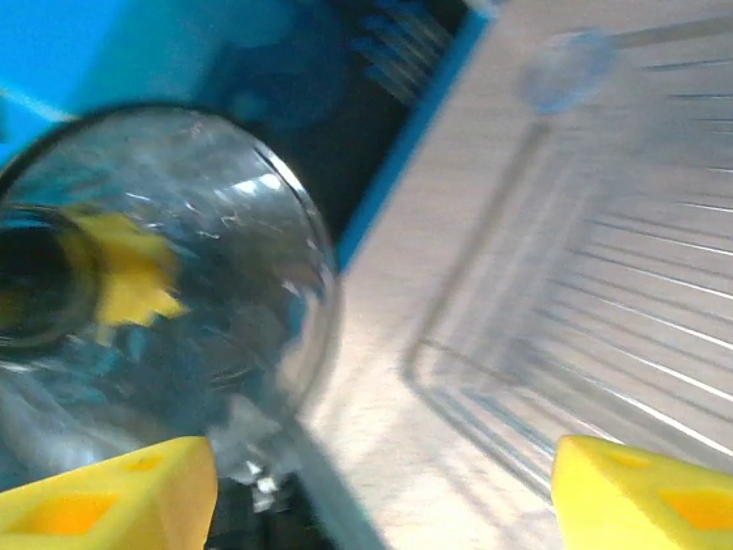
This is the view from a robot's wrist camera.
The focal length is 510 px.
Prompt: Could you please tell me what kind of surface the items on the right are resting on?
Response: A pale, wood-look surface

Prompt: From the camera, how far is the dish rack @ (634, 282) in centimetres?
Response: 40.8

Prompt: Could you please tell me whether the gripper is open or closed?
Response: The gripper is open, with its two fingers well apart.

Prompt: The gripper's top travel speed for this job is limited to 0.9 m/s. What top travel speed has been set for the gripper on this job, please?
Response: The top travel speed is set to 0.9 m/s.

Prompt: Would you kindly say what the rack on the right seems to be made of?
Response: It seems to be made of metal wire.

